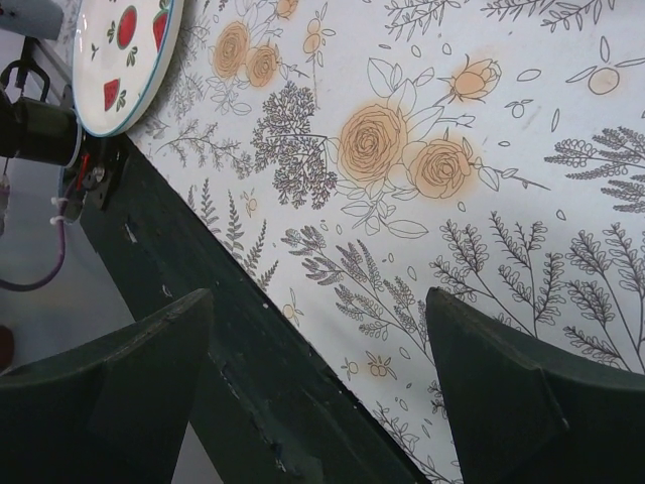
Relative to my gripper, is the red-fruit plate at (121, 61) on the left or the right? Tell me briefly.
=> Going by the photo, left.
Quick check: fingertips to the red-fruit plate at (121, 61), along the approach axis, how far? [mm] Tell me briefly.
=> Around 294 mm forward.
